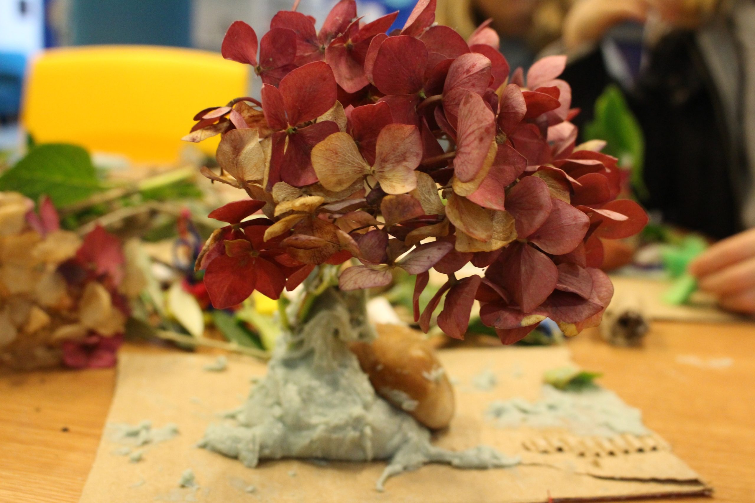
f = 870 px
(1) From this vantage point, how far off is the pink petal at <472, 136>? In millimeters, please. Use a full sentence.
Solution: In camera coordinates, the pink petal at <472, 136> has a depth of 280 millimeters.
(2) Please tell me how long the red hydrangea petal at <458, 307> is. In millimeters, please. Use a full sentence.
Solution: The real-world length of the red hydrangea petal at <458, 307> comes to approximately 21 millimeters.
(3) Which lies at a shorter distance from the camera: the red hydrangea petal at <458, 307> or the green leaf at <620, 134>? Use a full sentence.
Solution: Comparing how far the red hydrangea petal at <458, 307> and the green leaf at <620, 134> are from the camera, the nearer is the red hydrangea petal.
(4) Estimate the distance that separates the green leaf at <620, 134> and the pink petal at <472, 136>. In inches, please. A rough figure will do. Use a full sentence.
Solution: The straight-line distance between the green leaf at <620, 134> and the pink petal at <472, 136> is 15 inches.
